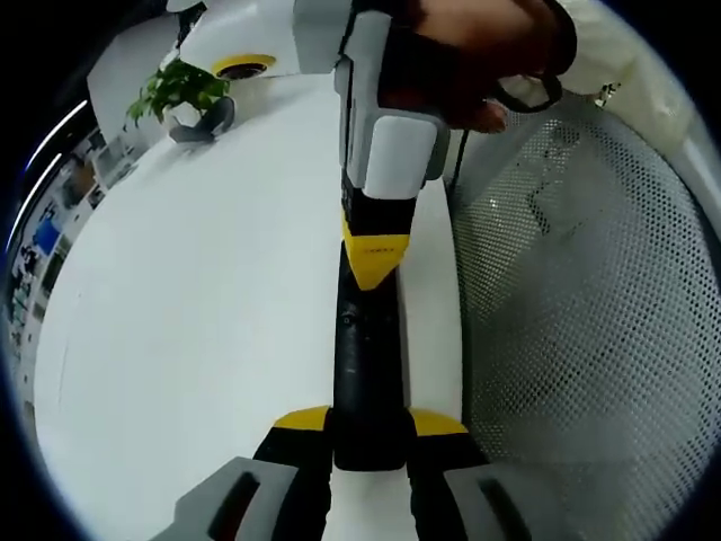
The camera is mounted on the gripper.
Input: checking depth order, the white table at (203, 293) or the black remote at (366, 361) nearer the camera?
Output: the black remote
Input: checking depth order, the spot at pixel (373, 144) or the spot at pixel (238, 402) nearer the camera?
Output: the spot at pixel (373, 144)
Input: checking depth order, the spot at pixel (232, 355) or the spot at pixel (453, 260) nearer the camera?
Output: the spot at pixel (232, 355)
